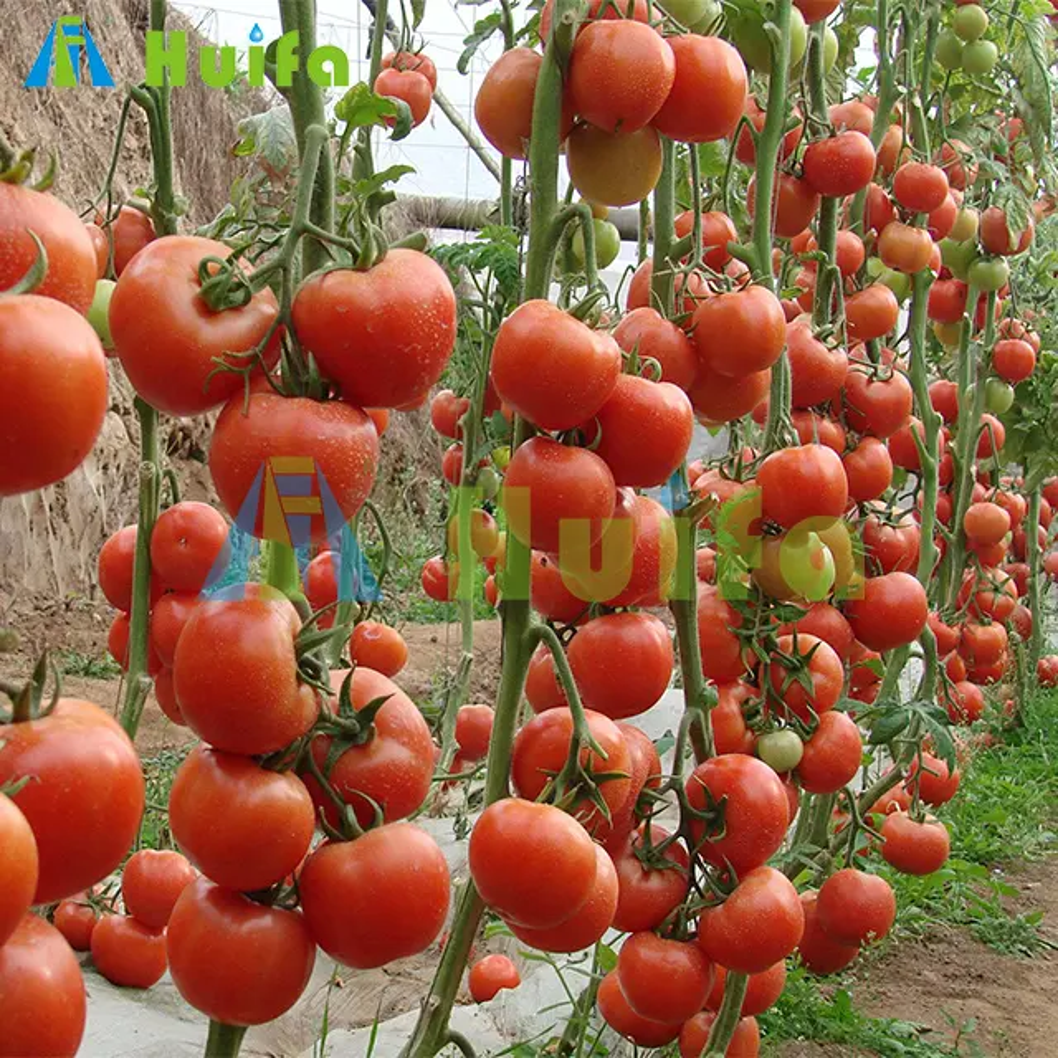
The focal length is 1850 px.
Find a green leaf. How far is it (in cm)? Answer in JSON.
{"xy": [270, 138], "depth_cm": 131.2}
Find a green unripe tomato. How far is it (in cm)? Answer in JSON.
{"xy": [103, 311], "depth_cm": 99.3}
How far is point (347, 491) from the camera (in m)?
0.870
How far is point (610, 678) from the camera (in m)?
1.096
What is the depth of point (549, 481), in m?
0.985
